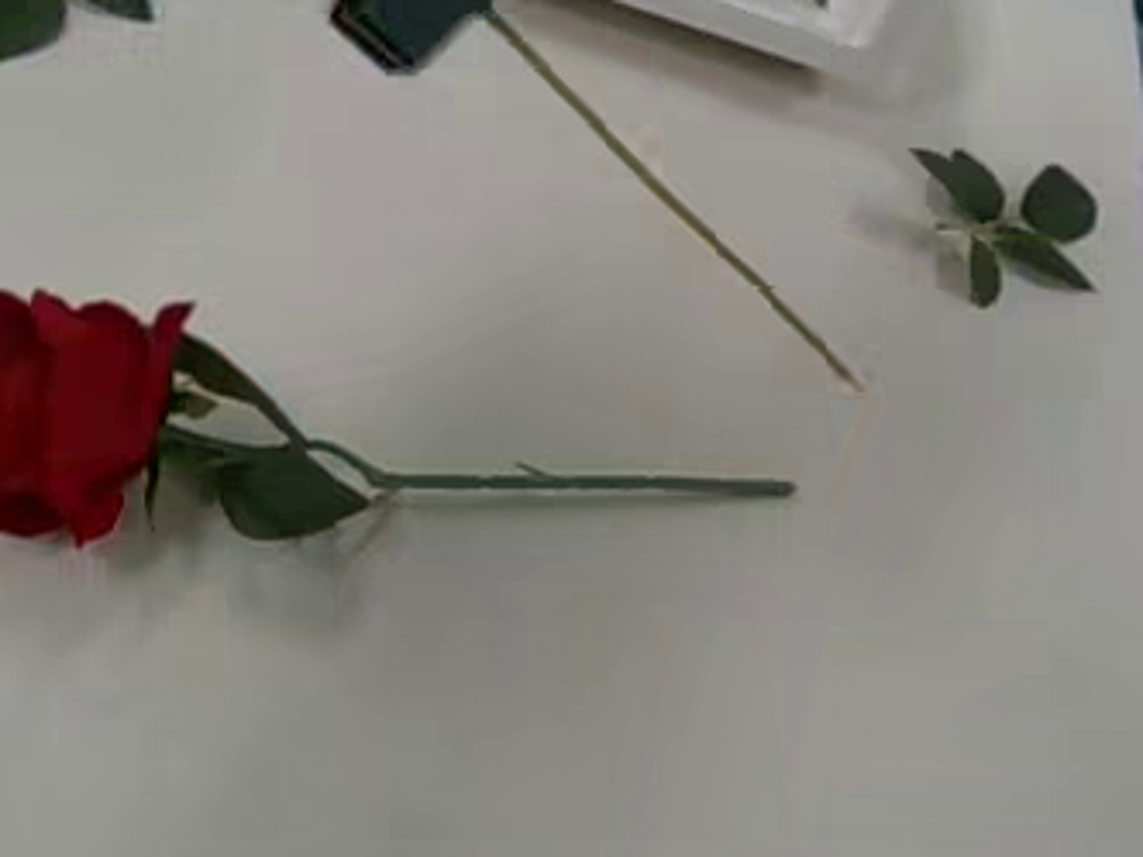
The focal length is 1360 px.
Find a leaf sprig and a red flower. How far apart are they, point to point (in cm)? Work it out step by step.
Leaf sprig: pixel (1051, 211), depth ≈ 74.1 cm
Red flower: pixel (43, 418), depth ≈ 41.2 cm
Gap across the image ≈ 44.6 cm
Depth gap = 74.1 - 41.2 = 32.9 cm
Distance = √(gap across the image² + depth gap²) = √(44.6² + 32.9²) = 55.4 cm
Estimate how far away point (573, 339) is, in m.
0.582
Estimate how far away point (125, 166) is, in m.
0.589
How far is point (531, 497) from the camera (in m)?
0.514
